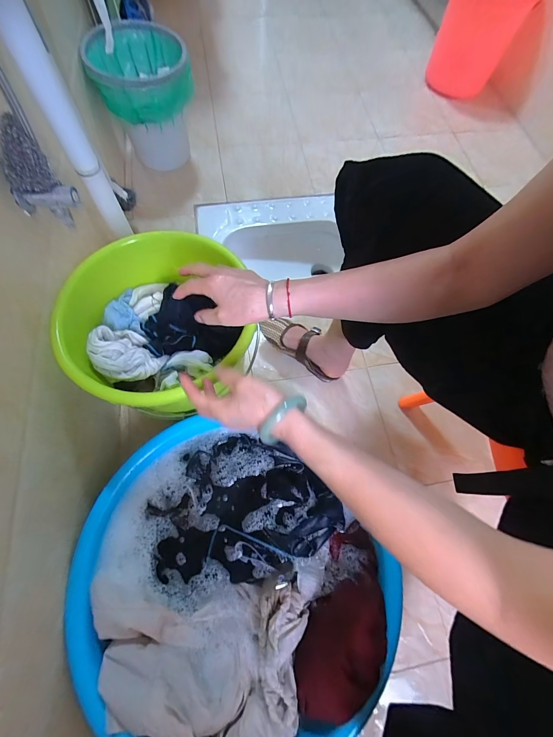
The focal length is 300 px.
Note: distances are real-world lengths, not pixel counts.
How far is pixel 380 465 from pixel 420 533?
0.07 m

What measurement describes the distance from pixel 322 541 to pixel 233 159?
1.24 m

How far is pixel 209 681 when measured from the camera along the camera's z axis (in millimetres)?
420

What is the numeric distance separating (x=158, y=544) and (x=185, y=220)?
2.956ft

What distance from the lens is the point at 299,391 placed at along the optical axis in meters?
0.74

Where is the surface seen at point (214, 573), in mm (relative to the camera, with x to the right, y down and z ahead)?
(-99, 329, 485)

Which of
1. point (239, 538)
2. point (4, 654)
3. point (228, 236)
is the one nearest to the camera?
point (4, 654)

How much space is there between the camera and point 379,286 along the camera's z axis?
0.35 m

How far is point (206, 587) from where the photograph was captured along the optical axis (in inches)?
18.76

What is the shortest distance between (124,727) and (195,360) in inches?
19.43

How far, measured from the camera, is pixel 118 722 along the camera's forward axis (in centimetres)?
38.8

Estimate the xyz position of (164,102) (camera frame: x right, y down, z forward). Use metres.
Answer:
(-0.289, -0.689, 0.782)

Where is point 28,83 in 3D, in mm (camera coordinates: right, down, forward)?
(-384, -442, 467)

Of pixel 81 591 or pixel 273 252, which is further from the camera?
pixel 273 252

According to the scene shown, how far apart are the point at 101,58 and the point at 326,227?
2.407ft

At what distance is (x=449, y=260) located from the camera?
0.32 meters

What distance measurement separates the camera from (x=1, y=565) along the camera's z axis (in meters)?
0.34

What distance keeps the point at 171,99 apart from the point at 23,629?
114.8cm

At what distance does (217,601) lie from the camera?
1.547ft

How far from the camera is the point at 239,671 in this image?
43.3 centimetres

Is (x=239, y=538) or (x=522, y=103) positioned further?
(x=522, y=103)

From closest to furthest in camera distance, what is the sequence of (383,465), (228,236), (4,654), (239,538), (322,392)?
(383,465), (4,654), (239,538), (322,392), (228,236)

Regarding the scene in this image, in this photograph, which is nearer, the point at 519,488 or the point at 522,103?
the point at 519,488
